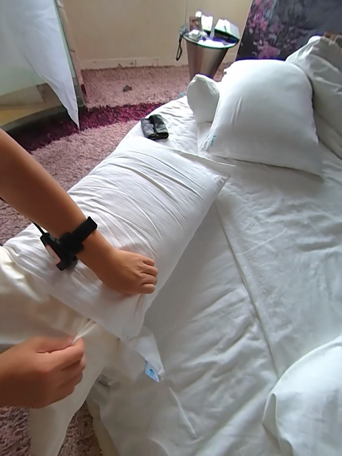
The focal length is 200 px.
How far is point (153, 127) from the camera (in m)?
0.909
